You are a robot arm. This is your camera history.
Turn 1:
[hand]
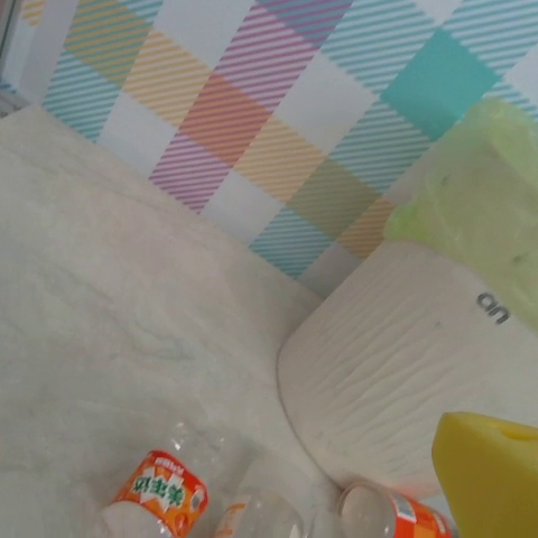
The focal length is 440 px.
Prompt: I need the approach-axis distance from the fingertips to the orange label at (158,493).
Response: 11.7 centimetres

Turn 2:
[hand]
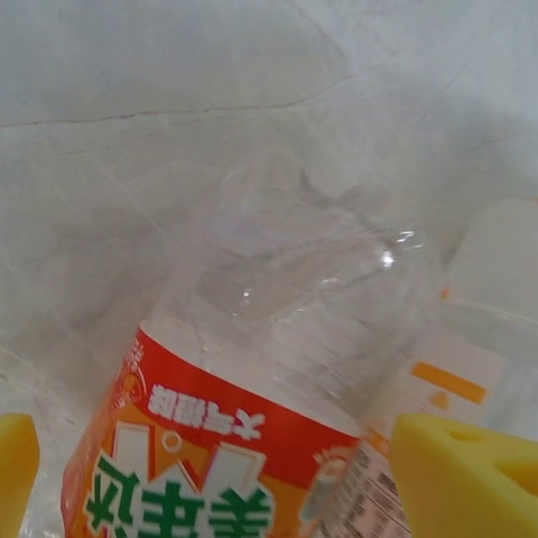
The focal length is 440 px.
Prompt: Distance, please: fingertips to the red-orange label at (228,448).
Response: 2.0 centimetres

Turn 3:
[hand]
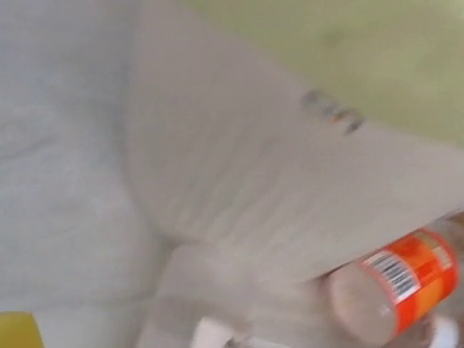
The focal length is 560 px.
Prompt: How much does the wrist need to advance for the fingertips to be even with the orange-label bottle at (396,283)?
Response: 21.8 centimetres

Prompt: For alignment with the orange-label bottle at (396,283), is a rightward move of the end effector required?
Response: Yes

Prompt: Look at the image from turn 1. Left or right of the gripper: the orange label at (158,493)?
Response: Left

